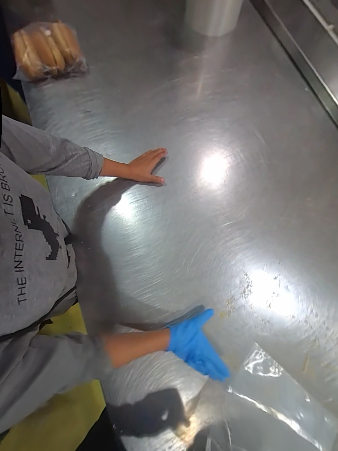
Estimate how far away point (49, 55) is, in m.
0.597
